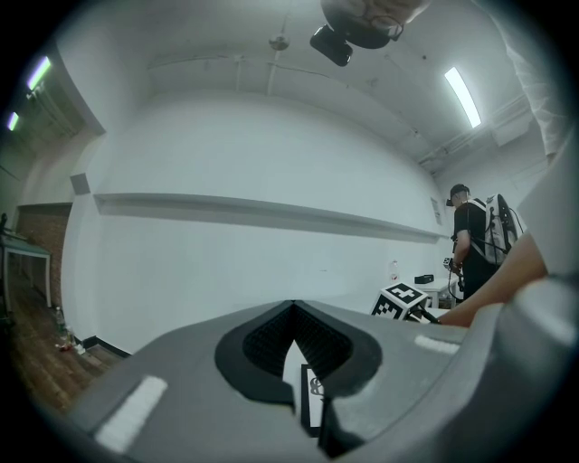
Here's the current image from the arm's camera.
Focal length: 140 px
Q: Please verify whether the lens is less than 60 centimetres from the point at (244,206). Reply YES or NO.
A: NO.
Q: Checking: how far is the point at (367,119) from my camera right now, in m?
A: 1.529
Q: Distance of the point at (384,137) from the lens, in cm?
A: 176.9
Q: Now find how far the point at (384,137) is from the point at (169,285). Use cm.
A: 327.5
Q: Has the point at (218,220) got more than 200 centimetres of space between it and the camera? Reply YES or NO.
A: NO.
